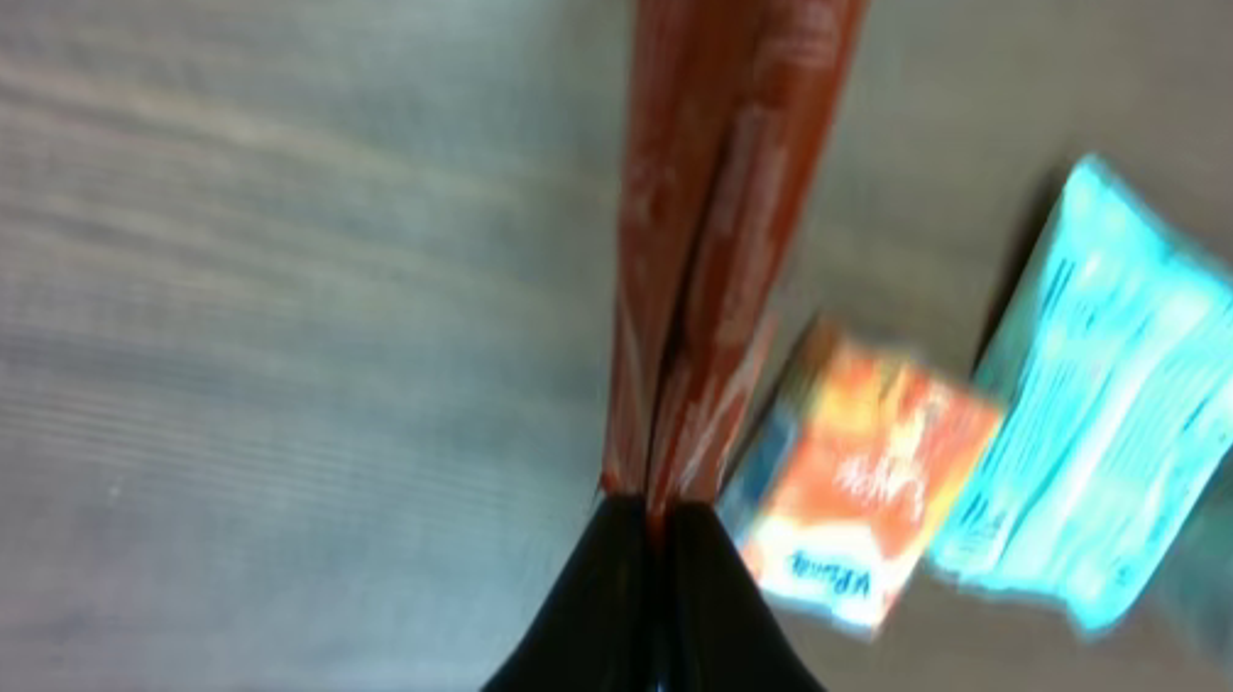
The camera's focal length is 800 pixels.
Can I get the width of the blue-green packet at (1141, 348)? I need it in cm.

6.8 centimetres or so.

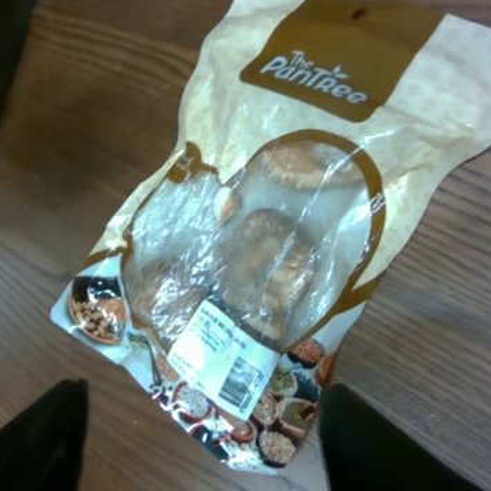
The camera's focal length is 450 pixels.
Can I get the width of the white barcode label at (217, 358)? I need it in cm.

4.5 centimetres or so.

